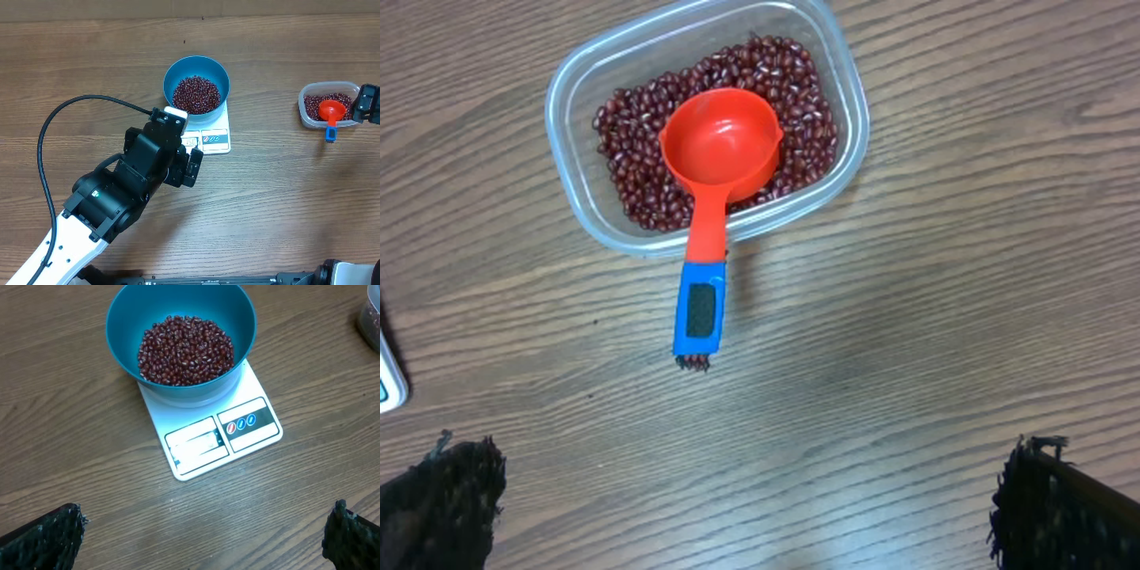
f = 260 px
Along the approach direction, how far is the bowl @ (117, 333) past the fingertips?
Approximately 24.3 cm.
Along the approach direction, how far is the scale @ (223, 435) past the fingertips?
Approximately 22.1 cm.
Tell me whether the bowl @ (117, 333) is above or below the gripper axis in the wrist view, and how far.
Up: 4.1 cm.
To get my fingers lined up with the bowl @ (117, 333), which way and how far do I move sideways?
Left: 10.5 cm.
